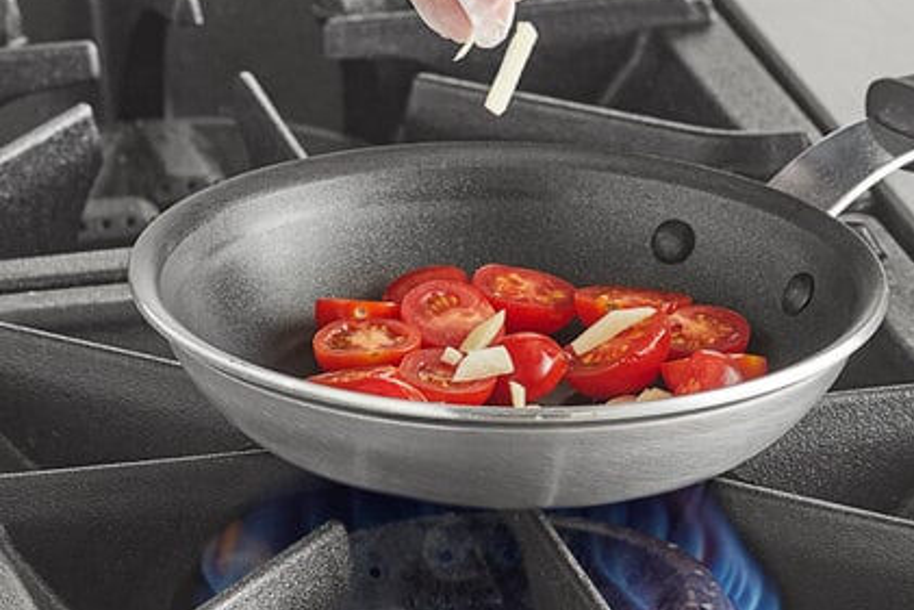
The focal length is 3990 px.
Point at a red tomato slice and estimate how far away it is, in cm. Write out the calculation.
Location: (370, 383)
Endpoints: (309, 378), (424, 396)
Size in the image = √((424 − 309)² + (396 − 378)²) = 116 px
Real size ≈ 3.0 cm
Depth = focal length × real size ÷ size in the image = 3990 × 3.0 ÷ 116 = 103.2 cm
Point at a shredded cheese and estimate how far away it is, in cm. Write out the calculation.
Location: (511, 68)
Endpoints: (493, 113), (528, 22)
Size in the image = √((528 − 493)² + (113 − 22)²) = 97 px
Real size ≈ 2.7 cm
Depth = focal length × real size ÷ size in the image = 3990 × 2.7 ÷ 97 = 111.1 cm
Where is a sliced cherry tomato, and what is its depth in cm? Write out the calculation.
Location: (624, 300)
Endpoints: (576, 302), (691, 298)
Size in the image = √((691 − 576)² + (302 − 298)²) = 115 px
Real size ≈ 3.1 cm
Depth = focal length × real size ÷ size in the image = 3990 × 3.1 ÷ 115 = 107.6 cm
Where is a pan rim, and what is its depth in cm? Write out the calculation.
Location: (480, 415)
Endpoints: (129, 278), (884, 311)
Size in the image = √((884 − 129)² + (311 − 278)²) = 756 px
Real size ≈ 18.7 cm
Depth = focal length × real size ÷ size in the image = 3990 × 18.7 ÷ 756 = 98.7 cm
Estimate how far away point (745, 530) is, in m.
1.025
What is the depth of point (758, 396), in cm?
98.1
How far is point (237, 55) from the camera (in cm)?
141.0
